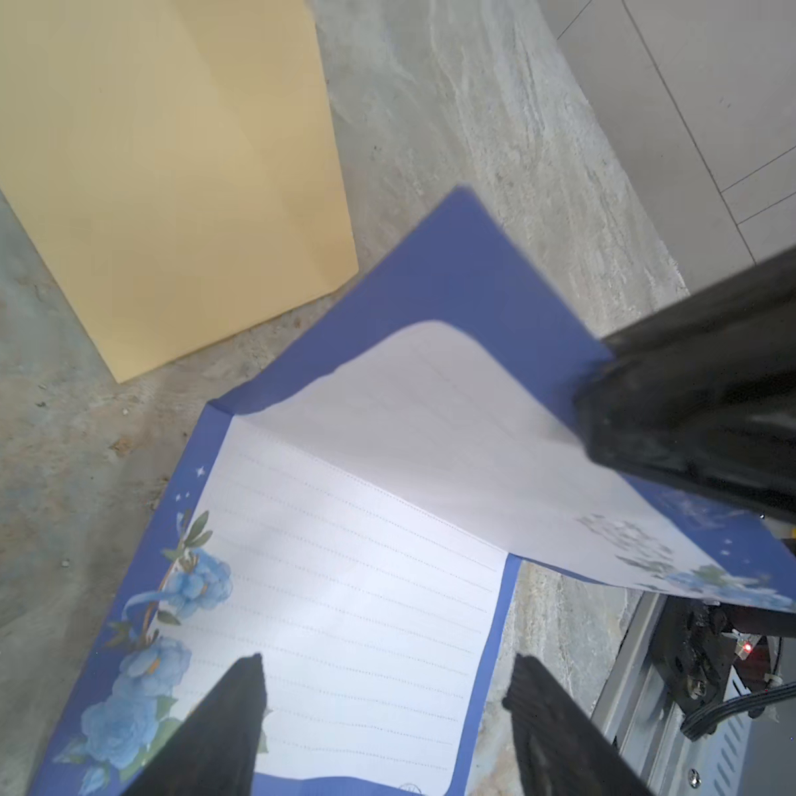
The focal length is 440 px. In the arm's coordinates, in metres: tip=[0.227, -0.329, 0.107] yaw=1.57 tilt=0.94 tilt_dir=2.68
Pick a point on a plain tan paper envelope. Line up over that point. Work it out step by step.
Plain tan paper envelope: pixel (146, 114)
Spot straight below the gripper: (251, 642)
Error right in the image ≈ -0.070 m
Error up in the image ≈ 0.208 m
Image right, in the arm's axes = (cos(yaw), sin(yaw)) = (cos(1.57), sin(1.57)) = (0.001, 1.000)
Image up, in the arm's axes = (-sin(yaw), cos(yaw)) = (-1.000, 0.001)
Move = error right * image right + error up * image up = -0.070 * (0.001, 1.000) + 0.208 * (-1.000, 0.001) = (-0.208, -0.070) m
Goal = tip + move = (0.227, -0.329) + (-0.208, -0.070) = (0.019, -0.399) m
Distance to move = sqrt((-0.208)^2 + (-0.070)^2) = 0.219 m
Already lined up (within 0.02 m)? 0.219 >= 0.02, so no
